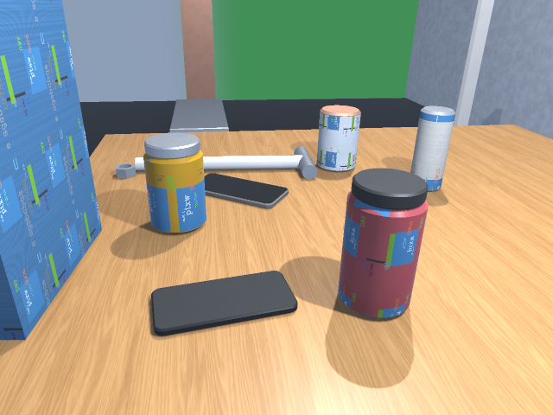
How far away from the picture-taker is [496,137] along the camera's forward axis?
40.86 inches

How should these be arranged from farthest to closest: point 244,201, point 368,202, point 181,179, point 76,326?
1. point 244,201
2. point 181,179
3. point 76,326
4. point 368,202

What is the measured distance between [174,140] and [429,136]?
0.40 meters

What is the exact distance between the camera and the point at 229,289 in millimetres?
451

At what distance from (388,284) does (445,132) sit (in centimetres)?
37.0

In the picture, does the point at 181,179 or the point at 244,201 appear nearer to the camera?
the point at 181,179

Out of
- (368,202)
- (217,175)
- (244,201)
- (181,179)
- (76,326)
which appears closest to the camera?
(368,202)

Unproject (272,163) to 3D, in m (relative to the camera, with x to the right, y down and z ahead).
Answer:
(-0.007, -0.080, 0.788)

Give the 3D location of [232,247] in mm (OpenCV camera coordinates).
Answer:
(-55, 51, 543)

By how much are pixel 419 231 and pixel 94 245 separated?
1.282ft

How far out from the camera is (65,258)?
18.42 inches

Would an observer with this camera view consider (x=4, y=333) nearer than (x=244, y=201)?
Yes

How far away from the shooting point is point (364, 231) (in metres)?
0.39

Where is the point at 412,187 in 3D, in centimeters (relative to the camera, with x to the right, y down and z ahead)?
(12.1, -1.8, 38.1)

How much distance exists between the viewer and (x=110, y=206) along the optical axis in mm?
646

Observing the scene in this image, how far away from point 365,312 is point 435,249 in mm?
181

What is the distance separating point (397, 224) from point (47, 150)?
0.35m

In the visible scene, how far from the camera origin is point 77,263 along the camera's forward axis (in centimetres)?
49.9

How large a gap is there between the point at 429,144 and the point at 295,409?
49.4 cm

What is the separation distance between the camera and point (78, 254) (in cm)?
50.2

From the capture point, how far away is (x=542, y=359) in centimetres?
38.1

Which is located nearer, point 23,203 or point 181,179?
point 23,203

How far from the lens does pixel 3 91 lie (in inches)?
13.96
